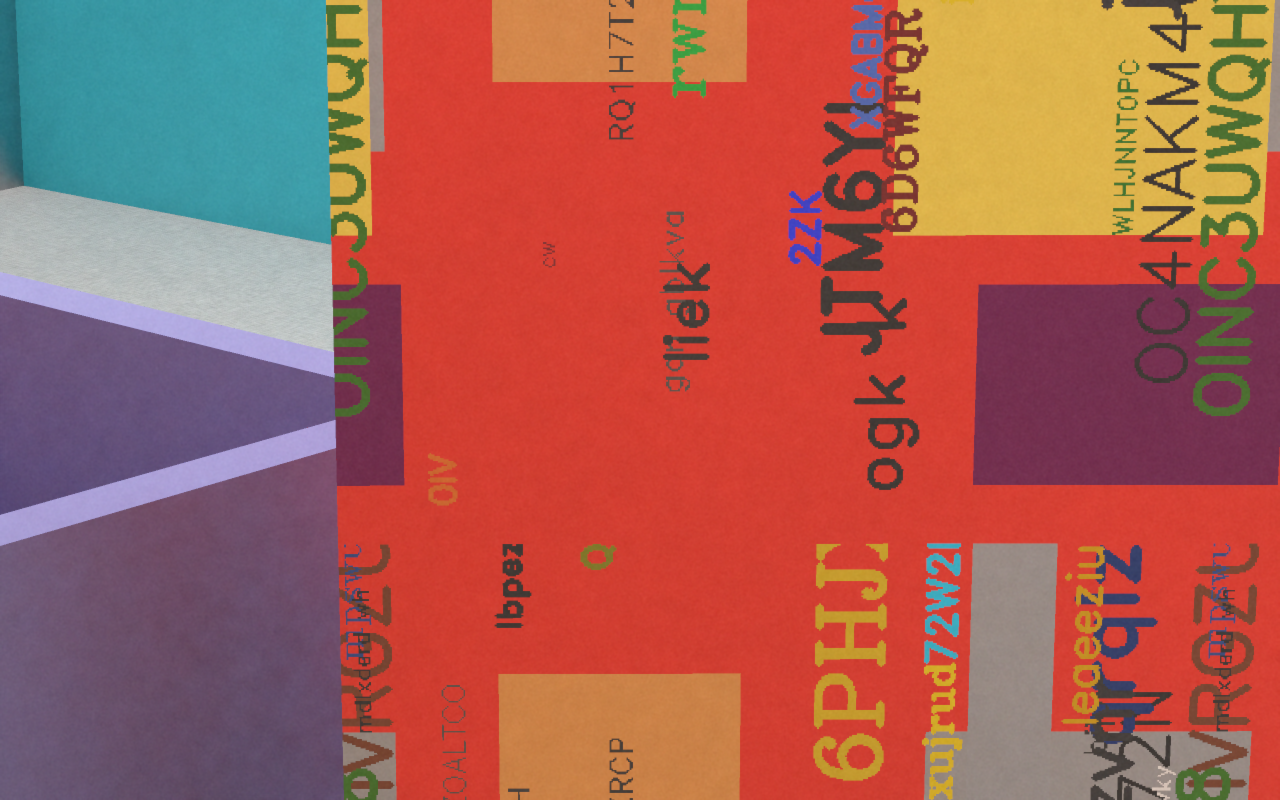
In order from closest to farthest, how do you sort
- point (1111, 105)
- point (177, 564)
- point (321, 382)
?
point (1111, 105) → point (177, 564) → point (321, 382)

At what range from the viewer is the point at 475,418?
529 millimetres

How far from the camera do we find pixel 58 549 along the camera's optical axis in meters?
0.567

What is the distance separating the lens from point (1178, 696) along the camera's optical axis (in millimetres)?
542

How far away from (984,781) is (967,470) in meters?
0.051

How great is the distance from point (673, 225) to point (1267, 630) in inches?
4.41

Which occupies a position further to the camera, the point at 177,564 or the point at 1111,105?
the point at 177,564

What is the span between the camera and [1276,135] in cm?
51.8

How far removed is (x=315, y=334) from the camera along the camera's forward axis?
4103mm

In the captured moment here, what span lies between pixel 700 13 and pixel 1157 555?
0.110 meters

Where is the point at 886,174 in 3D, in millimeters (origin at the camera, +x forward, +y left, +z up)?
(519, -37, 34)

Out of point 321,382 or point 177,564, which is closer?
point 177,564

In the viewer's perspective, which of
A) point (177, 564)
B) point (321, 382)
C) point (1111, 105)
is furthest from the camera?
point (321, 382)

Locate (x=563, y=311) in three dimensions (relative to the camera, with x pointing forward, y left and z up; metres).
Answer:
(0.524, 0.012, 0.013)

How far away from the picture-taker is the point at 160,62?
15.375 ft

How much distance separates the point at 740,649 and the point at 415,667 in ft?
0.165

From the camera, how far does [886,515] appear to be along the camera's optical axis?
0.533 metres

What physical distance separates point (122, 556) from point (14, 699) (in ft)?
0.099

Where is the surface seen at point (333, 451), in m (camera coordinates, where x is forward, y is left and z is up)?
(0.612, 0.054, -0.009)

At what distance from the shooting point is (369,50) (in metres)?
0.513

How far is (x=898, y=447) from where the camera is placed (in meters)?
0.530

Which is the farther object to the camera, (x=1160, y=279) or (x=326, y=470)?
(x=326, y=470)

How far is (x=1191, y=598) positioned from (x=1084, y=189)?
0.220 feet
